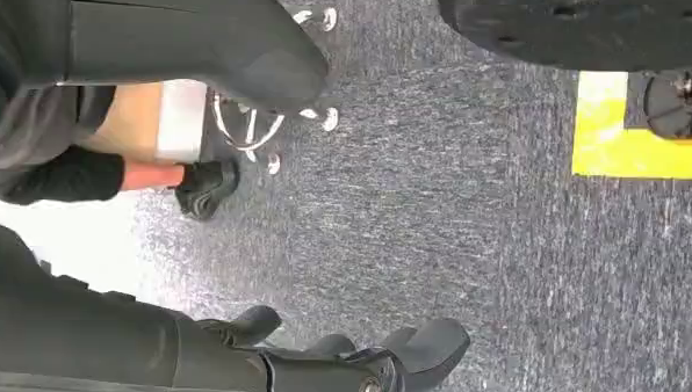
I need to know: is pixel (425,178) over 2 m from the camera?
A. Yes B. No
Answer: B.
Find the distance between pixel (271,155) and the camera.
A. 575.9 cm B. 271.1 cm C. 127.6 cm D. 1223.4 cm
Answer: C.
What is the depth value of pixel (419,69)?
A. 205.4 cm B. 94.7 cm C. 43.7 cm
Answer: B.
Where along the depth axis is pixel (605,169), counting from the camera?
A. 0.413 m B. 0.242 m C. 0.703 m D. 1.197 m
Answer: C.
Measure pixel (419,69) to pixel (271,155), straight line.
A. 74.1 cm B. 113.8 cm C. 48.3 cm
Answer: C.
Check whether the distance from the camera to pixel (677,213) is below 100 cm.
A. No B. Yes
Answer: B.
